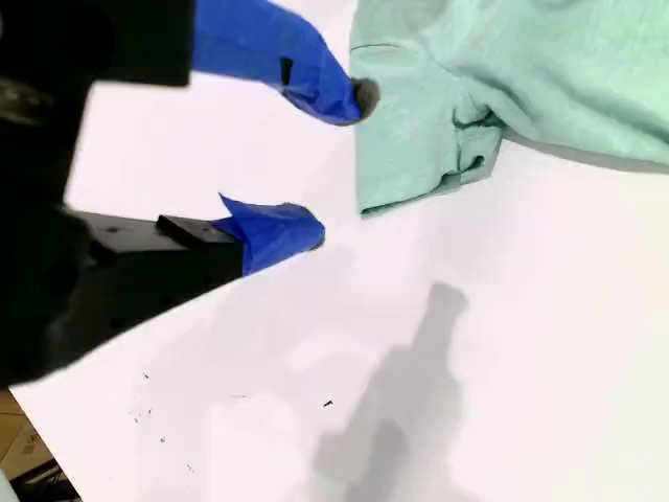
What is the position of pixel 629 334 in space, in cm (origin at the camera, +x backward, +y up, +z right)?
(-10.8, -2.1, 7.7)

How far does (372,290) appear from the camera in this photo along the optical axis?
0.16m

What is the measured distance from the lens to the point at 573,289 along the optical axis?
0.12 meters

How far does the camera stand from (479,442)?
0.13 meters

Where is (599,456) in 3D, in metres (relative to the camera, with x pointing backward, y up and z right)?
(-0.107, -0.053, 0.069)

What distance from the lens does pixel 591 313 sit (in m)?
0.11

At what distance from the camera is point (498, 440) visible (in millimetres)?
123

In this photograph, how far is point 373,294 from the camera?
157 mm

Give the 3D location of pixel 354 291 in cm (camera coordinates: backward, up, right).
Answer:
(-16.2, -1.4, 0.7)

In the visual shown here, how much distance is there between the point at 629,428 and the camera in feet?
0.34

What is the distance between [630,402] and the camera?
105mm

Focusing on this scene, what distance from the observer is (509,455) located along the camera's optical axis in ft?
0.40

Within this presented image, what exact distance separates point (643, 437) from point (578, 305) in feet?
0.12
